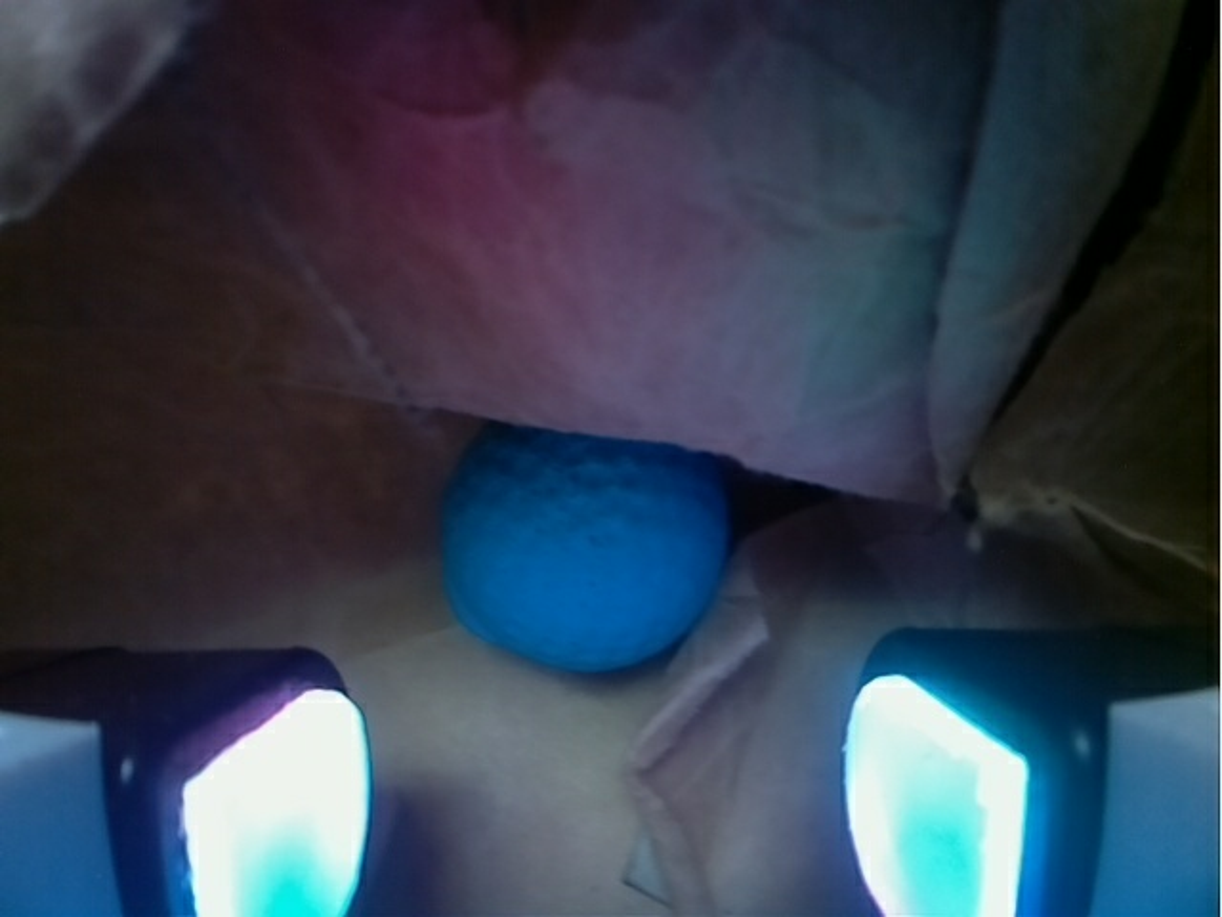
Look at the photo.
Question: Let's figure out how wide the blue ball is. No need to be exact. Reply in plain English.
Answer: Edge to edge, the blue ball spans 4 cm.

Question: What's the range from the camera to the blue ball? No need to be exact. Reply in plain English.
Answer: The blue ball has a depth from the camera of 8 cm.

